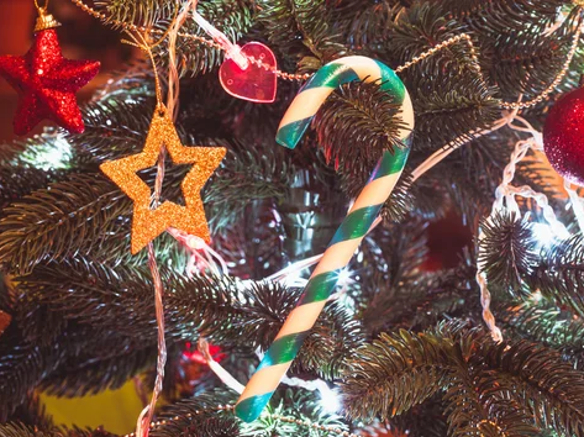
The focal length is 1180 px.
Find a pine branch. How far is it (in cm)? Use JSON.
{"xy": [480, 359], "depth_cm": 52.9}
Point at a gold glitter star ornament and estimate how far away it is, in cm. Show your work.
Position in the image: (143, 193)
Opposite edges: (137, 252), (164, 112)
Size in pixels = √((164 − 137)² + (252 − 112)²) = 143 px
Actual size ≈ 6.4 cm
Depth = focal length × actual size / size in pixels = 1180 × 6.4 / 143 = 52.8 cm
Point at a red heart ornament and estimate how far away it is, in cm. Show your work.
Position in the image: (251, 75)
Opposite edges: (233, 95), (271, 51)
Size in pixels = √((271 − 233)² + (95 − 51)²) = 58 px
Actual size ≈ 2.7 cm
Depth = focal length × actual size / size in pixels = 1180 × 2.7 / 58 = 54.9 cm
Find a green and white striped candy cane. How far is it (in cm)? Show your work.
Position in the image: (347, 227)
Opposite edges: (256, 417), (374, 62)
Size in pixels = √((374 − 256)² + (417 − 62)²) = 374 px
Actual size ≈ 16.8 cm
Depth = focal length × actual size / size in pixels = 1180 × 16.8 / 374 = 53.0 cm
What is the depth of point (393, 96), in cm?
52.7
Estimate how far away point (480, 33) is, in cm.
59.7
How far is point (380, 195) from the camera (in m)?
0.530
